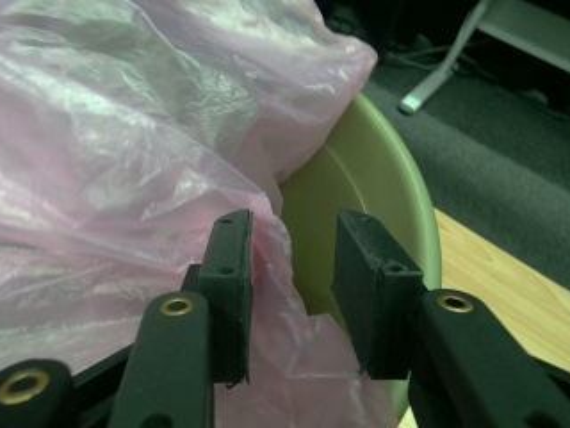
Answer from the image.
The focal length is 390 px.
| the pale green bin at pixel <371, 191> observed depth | 179 mm. |
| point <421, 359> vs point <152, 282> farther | Point <152, 282>. |
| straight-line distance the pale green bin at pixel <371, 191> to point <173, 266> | 99 mm. |
